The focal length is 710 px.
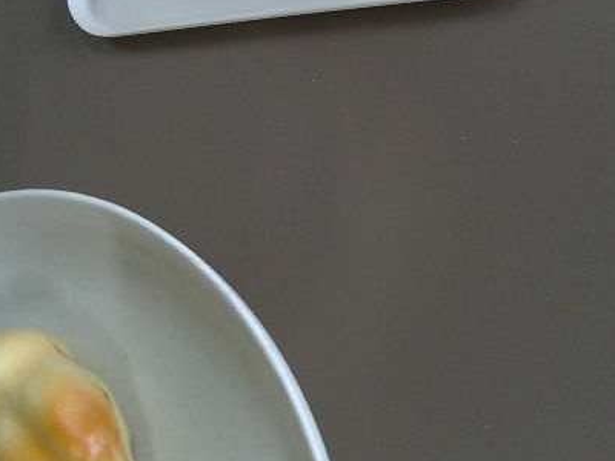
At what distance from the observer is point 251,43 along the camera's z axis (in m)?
0.418

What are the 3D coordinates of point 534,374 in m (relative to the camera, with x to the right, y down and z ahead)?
(0.111, 0.070, 0.358)

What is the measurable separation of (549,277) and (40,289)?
0.244 m

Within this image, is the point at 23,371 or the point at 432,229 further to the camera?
the point at 432,229

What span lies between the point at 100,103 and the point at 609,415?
343mm

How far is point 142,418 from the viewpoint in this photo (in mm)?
200

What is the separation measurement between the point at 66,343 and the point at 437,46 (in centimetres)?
25.4

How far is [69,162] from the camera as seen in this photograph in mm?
464

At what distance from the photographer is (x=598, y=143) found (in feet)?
1.142

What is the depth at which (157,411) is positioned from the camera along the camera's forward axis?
7.79 inches

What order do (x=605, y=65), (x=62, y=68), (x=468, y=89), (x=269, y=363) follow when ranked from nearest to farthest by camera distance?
(x=269, y=363), (x=605, y=65), (x=468, y=89), (x=62, y=68)

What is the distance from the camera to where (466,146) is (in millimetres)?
371

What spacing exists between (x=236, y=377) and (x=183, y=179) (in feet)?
0.855

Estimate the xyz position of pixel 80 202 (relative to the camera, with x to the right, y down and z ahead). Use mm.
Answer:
(-64, -8, 198)

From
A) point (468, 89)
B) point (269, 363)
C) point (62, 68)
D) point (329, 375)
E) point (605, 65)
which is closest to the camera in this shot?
point (269, 363)

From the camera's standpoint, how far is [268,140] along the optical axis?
0.412m

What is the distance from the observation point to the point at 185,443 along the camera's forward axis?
0.636 ft

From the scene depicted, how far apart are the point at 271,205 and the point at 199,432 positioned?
0.750 feet

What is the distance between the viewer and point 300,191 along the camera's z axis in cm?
40.4

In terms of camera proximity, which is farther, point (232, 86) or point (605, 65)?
point (232, 86)

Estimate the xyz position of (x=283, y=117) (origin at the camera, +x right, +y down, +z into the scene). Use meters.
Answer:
(-0.014, -0.066, 0.409)

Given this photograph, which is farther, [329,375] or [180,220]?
[180,220]

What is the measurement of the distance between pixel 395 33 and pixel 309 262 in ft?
0.445
